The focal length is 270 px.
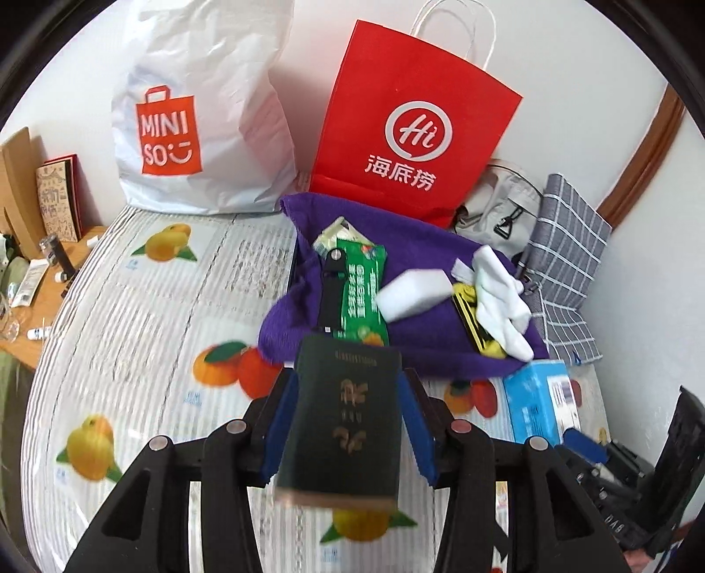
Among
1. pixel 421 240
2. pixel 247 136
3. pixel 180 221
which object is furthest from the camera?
pixel 421 240

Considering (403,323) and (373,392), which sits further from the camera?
(403,323)

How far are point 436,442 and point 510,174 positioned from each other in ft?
1.407

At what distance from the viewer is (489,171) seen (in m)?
0.358

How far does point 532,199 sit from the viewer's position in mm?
346

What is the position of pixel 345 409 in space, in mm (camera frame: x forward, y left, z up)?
(166, 2, -67)

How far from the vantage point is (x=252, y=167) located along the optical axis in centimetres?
25.6

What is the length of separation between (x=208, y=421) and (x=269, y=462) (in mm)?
156

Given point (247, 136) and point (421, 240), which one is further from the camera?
point (421, 240)

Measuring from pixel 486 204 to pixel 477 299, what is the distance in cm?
19.2

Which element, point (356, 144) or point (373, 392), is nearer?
point (373, 392)

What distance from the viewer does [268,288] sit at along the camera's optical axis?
27.4 cm

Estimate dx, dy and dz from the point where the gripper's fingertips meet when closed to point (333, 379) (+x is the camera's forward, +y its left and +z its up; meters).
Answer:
(0.045, 0.010, -0.014)

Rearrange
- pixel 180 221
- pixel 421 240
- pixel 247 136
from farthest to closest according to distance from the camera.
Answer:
pixel 421 240 > pixel 180 221 > pixel 247 136

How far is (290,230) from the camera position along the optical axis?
1.092 ft

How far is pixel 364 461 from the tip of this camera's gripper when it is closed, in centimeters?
6.6

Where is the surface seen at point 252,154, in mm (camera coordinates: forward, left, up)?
(238, 100, 158)

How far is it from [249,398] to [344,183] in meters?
0.293

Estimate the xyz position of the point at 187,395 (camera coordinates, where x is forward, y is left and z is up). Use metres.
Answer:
(0.191, 0.135, -0.075)

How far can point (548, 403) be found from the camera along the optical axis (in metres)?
0.223

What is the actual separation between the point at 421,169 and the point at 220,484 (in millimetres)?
376

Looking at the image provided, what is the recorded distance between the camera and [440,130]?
272mm

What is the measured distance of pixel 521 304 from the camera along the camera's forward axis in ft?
0.844

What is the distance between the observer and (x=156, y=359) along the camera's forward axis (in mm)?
197

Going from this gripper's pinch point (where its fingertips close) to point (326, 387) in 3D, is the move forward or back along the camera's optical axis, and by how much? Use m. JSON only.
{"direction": "forward", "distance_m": 0.041}

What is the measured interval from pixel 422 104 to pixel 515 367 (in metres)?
0.332

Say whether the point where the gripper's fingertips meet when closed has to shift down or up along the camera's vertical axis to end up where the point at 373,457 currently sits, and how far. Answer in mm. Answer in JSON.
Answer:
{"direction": "down", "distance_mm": 61}
